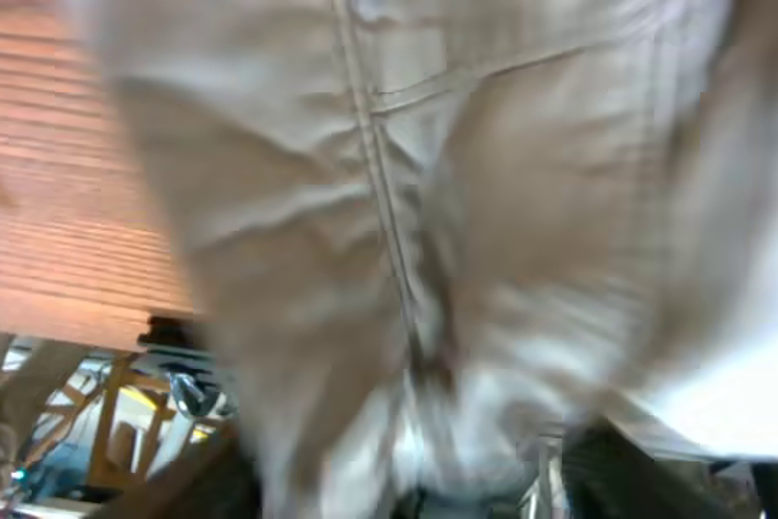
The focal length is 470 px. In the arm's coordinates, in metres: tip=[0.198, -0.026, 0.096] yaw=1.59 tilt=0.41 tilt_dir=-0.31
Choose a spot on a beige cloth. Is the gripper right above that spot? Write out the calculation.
Beige cloth: at (520, 201)
Going straight down, the gripper lands at: (468, 135)
Error right in the picture ≈ 0.023 m
Error up in the picture ≈ -0.024 m
Picture right, in the arm's axes = (cos(yaw), sin(yaw)) = (cos(1.59), sin(1.59)) = (-0.019, 1.000)
Picture up, in the arm's axes = (-sin(yaw), cos(yaw)) = (-1.000, -0.019)
Move = error right × picture right + error up × picture up = 0.023 × (-0.019, 1.000) + (-0.024) × (-1.000, -0.019) = (0.024, 0.023) m
New position = tip + move = (0.198, -0.026) + (0.024, 0.023) = (0.222, -0.003) m
Length of the move = √(0.024² + 0.023²) = 0.033 m
Lined up (within 0.02 m)? 0.033 ≥ 0.02, so no
